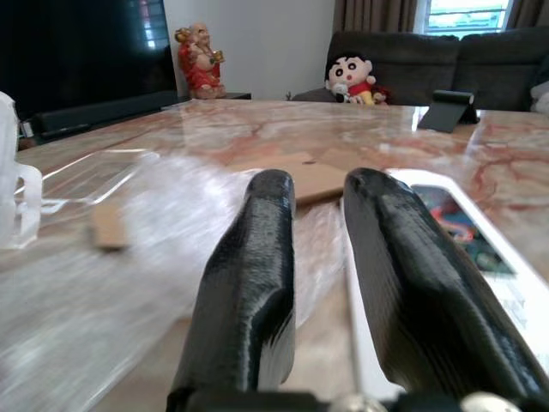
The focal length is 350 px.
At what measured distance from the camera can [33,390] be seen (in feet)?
0.50

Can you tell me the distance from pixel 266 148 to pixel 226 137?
10.7 centimetres

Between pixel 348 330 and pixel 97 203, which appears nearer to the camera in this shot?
pixel 348 330

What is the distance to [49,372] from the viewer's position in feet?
0.53

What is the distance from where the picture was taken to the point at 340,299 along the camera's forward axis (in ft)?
0.70

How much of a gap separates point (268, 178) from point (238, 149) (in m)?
0.47

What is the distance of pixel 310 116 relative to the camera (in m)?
0.76

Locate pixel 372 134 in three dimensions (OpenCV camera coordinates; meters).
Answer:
(0.173, -0.120, 0.606)

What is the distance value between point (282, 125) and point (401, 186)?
2.049 ft

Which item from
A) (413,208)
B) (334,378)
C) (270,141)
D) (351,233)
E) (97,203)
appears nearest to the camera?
(413,208)

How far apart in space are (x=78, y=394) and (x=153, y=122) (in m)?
0.70

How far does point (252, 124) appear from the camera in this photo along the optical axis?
70.7 centimetres

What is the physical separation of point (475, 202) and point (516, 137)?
12.23 inches

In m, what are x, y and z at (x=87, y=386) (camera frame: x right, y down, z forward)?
(-0.085, 0.084, 0.159)

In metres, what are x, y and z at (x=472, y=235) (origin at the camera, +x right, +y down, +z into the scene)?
(0.136, 0.022, 0.237)

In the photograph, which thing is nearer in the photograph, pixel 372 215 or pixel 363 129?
pixel 372 215

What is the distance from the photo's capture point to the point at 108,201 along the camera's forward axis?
0.38 metres

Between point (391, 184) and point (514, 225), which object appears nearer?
point (391, 184)

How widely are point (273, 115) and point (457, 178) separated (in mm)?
469

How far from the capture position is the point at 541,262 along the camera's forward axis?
250 millimetres

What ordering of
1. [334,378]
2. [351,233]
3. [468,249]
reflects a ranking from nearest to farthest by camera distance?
[351,233], [334,378], [468,249]

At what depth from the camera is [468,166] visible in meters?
0.44

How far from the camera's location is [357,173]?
0.317 feet
